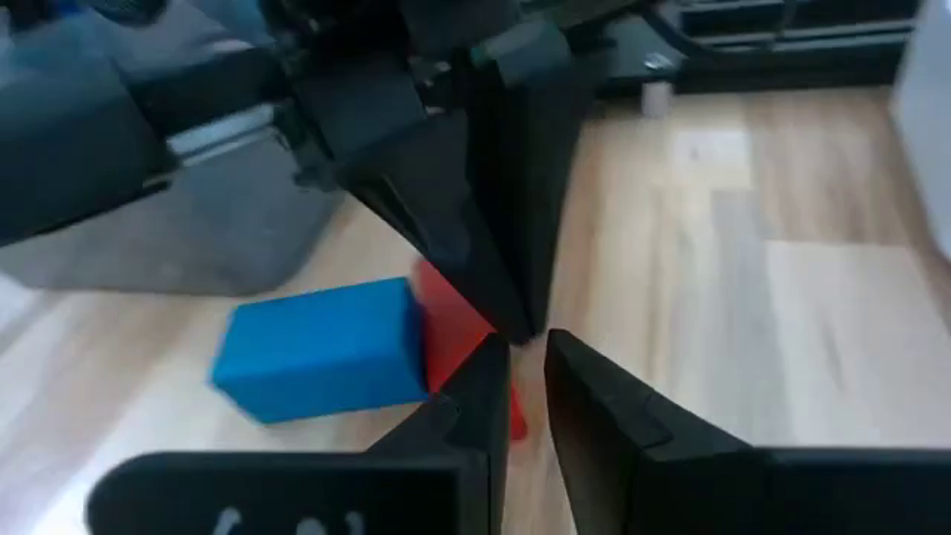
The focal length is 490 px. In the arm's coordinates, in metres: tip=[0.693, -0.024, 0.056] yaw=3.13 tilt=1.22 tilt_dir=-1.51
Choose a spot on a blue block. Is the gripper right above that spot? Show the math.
Blue block: pixel (320, 357)
Going straight down, the gripper lands at: (546, 447)
Offset right in the picture ≈ -0.061 m
Offset up in the picture ≈ 0.018 m
Picture right, in the arm's axes = (cos(yaw), sin(yaw)) = (cos(3.13), sin(3.13)) = (-1.000, 0.012)
Picture up, in the arm's axes = (-sin(yaw), cos(yaw)) = (-0.012, -1.000)
Move = offset right × picture right + offset up × picture up = -0.061 × (-1.000, 0.012) + 0.018 × (-0.012, -1.000) = (0.061, -0.019) m
New position = tip + move = (0.693, -0.024) + (0.061, -0.019) = (0.754, -0.043) m
Distance to move = √(0.061² + (-0.019)²) = 0.064 m
Lined up (within 0.02 m)? 0.064 ≥ 0.02, so no
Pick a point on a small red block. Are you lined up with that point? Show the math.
Small red block: pixel (450, 339)
Going straight down, the gripper lands at: (546, 447)
Offset right in the picture ≈ -0.028 m
Offset up in the picture ≈ 0.040 m
Picture right, in the arm's axes = (cos(yaw), sin(yaw)) = (cos(3.13), sin(3.13)) = (-1.000, 0.012)
Picture up, in the arm's axes = (-sin(yaw), cos(yaw)) = (-0.012, -1.000)
Move = offset right × picture right + offset up × picture up = -0.028 × (-1.000, 0.012) + 0.040 × (-0.012, -1.000) = (0.028, -0.040) m
New position = tip + move = (0.693, -0.024) + (0.028, -0.040) = (0.721, -0.064) m
Distance to move = √(0.028² + (-0.040)²) = 0.049 m
Lined up (within 0.02 m)? 0.049 ≥ 0.02, so no
